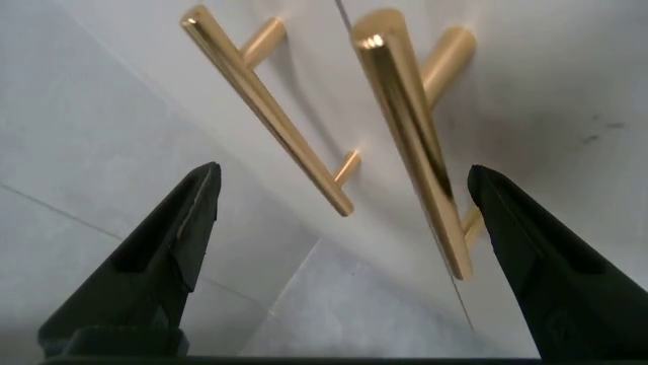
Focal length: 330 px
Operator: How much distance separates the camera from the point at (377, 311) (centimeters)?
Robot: It's 73.7cm away.
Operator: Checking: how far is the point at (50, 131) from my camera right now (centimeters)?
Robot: 39.5cm from the camera.
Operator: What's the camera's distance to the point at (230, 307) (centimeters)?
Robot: Maybe 74.1cm.
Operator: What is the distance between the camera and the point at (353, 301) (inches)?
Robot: It's 30.5in away.
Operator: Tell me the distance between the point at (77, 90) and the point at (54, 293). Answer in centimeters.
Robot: It comes to 30.2cm.
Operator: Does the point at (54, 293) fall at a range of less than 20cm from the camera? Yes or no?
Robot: No.
